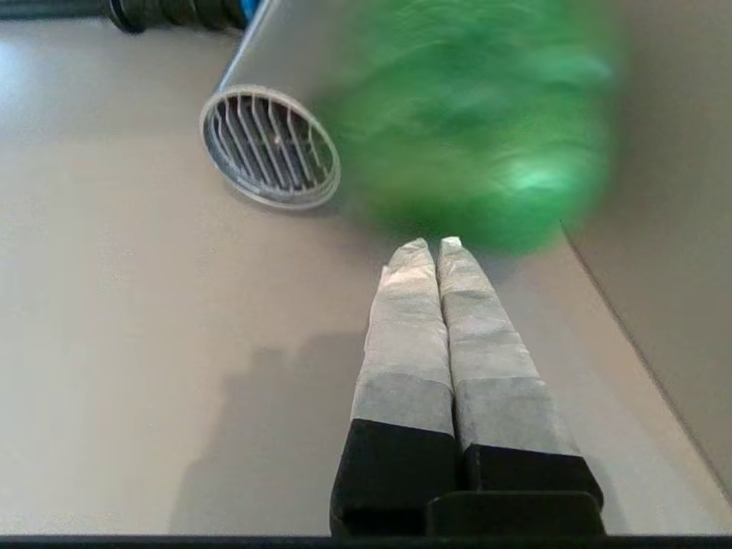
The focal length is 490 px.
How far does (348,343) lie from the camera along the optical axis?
154 mm

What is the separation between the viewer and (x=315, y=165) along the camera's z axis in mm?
173

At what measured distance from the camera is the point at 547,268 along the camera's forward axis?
174mm

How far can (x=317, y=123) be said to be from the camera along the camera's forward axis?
149mm

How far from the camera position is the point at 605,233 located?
16.8 cm

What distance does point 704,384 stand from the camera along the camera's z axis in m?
0.134
